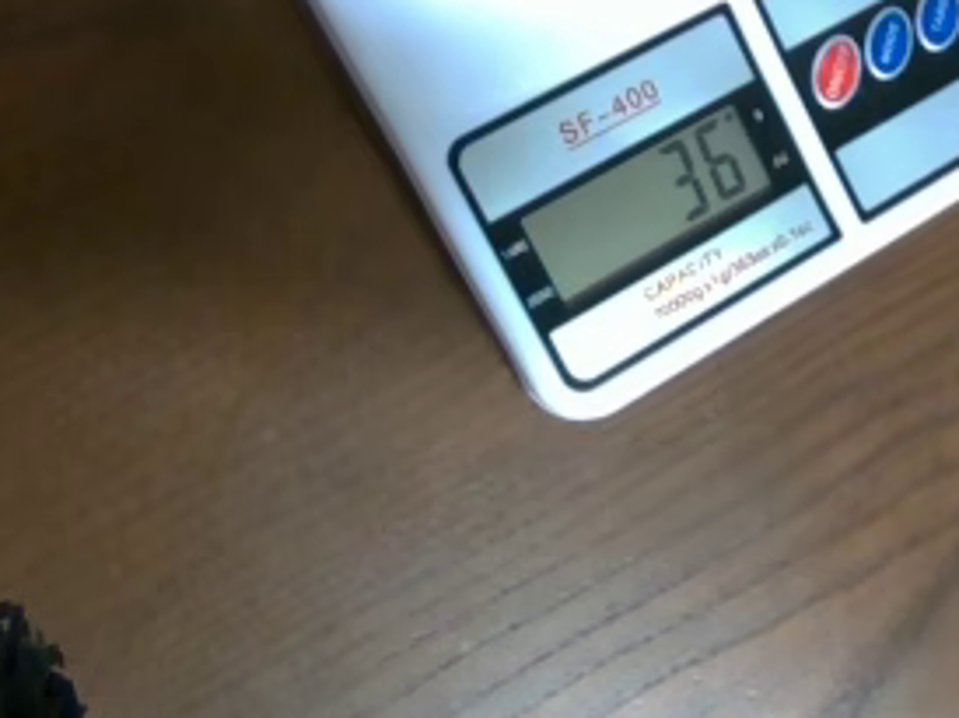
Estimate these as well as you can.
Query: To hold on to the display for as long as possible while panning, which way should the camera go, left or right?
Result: right
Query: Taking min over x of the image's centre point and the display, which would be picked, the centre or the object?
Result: the centre
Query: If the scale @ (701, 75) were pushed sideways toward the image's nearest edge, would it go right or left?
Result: right
